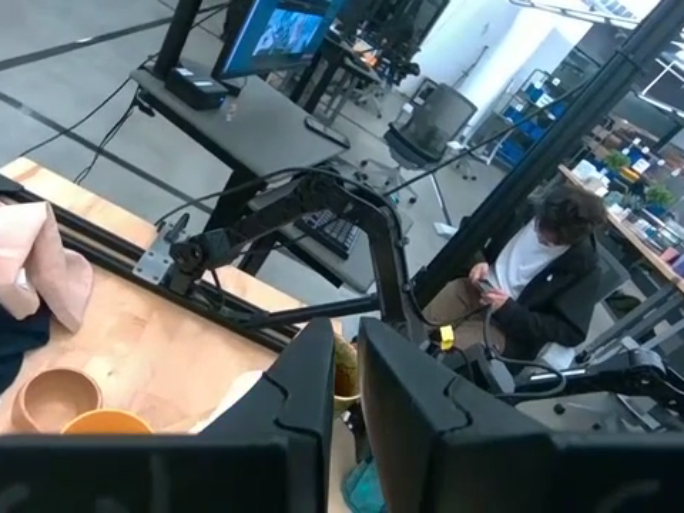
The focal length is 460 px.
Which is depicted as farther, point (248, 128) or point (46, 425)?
point (248, 128)

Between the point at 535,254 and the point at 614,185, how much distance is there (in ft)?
12.371

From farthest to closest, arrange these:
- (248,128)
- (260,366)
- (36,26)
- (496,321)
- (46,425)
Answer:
(36,26) → (496,321) → (248,128) → (260,366) → (46,425)

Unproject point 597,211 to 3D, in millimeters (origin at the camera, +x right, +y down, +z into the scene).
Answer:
(854, -150, 1616)

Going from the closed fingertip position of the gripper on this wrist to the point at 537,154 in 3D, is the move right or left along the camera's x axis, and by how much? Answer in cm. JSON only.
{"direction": "right", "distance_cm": 26.9}

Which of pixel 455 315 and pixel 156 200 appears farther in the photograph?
pixel 156 200

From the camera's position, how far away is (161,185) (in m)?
2.517

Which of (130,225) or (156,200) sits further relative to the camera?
(156,200)

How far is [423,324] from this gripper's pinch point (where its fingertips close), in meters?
0.577

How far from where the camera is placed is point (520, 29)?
4.811 metres

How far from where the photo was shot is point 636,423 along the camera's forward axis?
298.5 centimetres

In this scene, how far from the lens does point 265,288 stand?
97.8 cm

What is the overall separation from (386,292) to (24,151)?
226.4cm

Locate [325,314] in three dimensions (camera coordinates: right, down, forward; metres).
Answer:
(-0.031, 0.102, 0.815)

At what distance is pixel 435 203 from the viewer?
4261mm

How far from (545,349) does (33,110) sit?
280.3 centimetres

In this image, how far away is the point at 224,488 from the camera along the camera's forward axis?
3.5 cm

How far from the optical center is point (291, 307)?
3.225ft

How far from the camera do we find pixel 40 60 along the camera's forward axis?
110.40 inches

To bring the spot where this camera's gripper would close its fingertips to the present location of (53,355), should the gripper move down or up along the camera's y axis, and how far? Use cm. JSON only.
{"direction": "down", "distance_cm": 11.8}

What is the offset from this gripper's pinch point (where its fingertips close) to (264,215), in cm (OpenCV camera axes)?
(-12.2, -8.2, 59.5)

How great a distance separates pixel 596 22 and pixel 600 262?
385.4 cm

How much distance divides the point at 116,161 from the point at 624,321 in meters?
3.698

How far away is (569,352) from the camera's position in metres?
1.875

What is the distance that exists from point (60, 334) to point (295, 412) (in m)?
0.707

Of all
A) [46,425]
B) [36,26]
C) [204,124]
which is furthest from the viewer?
[36,26]

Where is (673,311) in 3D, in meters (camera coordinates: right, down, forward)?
(2.377, 0.397, 3.499)
